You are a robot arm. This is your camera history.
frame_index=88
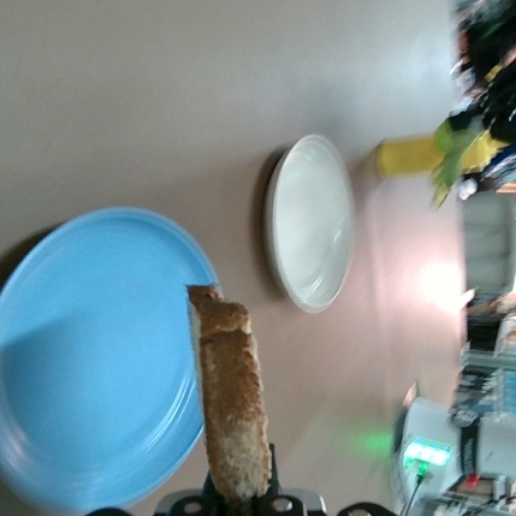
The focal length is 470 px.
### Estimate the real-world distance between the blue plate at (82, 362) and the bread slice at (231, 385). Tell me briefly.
The distance is about 0.211 meters.

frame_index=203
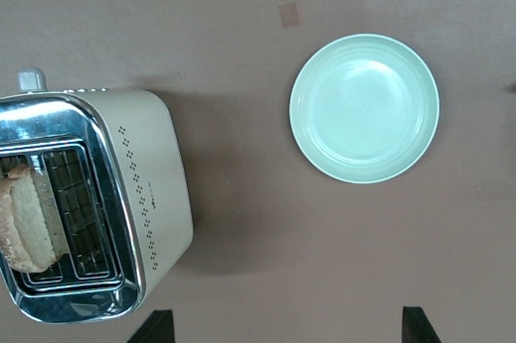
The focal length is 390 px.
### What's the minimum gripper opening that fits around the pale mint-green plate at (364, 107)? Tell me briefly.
I'd estimate 0.201 meters.

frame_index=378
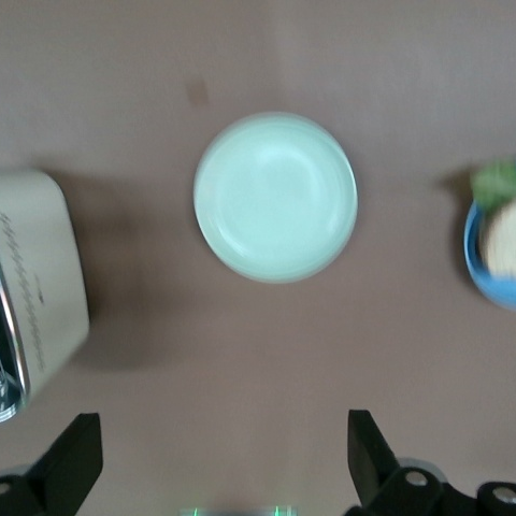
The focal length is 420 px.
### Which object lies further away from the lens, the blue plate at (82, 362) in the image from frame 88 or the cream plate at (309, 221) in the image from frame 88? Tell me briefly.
That would be the cream plate.

